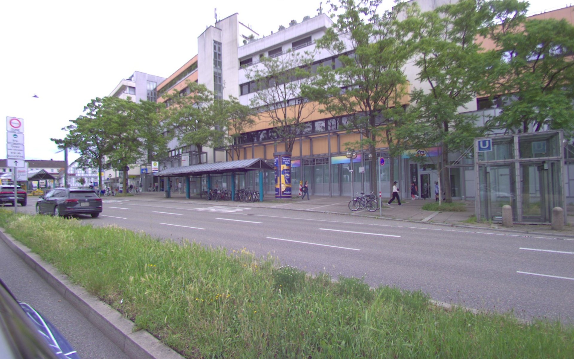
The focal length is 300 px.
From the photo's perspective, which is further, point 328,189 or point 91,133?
point 91,133

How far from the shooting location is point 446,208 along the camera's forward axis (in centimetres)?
1701

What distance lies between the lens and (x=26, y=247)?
6.26 metres

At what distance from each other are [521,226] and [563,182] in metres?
2.50

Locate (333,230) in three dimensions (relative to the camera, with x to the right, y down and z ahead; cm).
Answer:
(188, 186, 1094)

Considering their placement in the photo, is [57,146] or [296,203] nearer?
[296,203]

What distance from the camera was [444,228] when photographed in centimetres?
1179

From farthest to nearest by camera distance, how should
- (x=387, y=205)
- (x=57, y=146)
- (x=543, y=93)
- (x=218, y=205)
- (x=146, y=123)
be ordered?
(x=57, y=146) → (x=146, y=123) → (x=218, y=205) → (x=387, y=205) → (x=543, y=93)

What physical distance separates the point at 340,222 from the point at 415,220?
3.36 m

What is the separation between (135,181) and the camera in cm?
6290

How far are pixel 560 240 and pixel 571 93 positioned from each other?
32.2ft

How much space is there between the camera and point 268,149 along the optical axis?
37.3 metres

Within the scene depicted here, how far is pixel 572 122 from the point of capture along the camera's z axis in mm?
12302

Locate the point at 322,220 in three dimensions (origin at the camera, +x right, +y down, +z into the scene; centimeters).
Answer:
(198, 204, 1488)

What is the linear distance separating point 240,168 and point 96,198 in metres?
12.3

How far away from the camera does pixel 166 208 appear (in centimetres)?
2232

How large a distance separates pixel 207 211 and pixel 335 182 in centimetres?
1584

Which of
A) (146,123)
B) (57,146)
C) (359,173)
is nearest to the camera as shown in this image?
(359,173)

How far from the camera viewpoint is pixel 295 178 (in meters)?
35.0

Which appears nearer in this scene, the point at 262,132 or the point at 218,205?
the point at 218,205

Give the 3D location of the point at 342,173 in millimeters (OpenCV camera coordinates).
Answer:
(6372, -525, 31570)

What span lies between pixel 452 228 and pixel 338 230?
459cm

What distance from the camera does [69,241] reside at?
6.10 metres
